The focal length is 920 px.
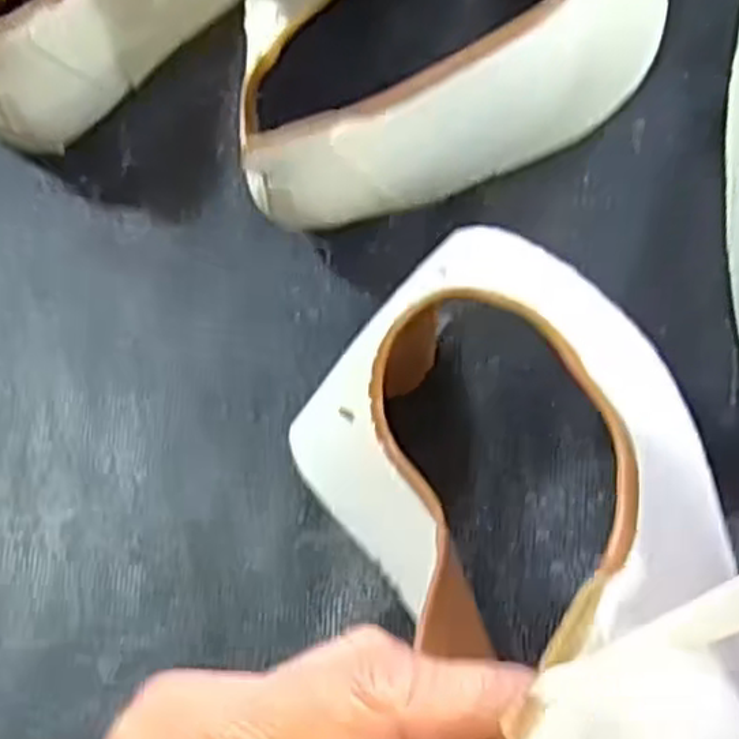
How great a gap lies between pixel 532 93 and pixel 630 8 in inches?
2.32

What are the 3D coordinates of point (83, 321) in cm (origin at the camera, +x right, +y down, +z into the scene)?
(-11.0, -1.6, 38.7)

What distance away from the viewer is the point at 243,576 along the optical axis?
0.341 meters

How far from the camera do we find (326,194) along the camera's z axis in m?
0.347

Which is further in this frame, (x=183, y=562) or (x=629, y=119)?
(x=629, y=119)

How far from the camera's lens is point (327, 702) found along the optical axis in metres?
0.141

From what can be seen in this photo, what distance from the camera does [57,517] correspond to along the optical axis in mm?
357

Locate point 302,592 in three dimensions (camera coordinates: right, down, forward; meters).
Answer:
(-0.025, 0.083, 0.335)

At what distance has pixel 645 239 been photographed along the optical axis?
0.373 metres

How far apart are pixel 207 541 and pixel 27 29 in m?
0.189

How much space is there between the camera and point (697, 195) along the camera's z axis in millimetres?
376

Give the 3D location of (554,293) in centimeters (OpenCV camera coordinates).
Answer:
(6.4, -2.5, 31.7)

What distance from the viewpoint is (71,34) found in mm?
380

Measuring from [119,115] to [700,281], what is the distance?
9.90 inches

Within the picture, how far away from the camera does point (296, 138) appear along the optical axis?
32.8 cm

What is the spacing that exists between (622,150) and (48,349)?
0.802 ft

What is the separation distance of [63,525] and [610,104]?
274 millimetres

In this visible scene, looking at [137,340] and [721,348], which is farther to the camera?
[137,340]

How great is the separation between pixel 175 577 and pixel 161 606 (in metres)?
0.011

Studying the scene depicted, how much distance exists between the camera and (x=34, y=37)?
1.199ft
